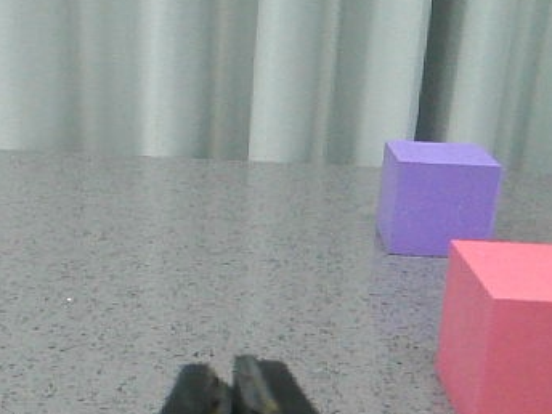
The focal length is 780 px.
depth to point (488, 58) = 69.5 cm
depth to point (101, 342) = 35.6 cm
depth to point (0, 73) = 67.5 cm
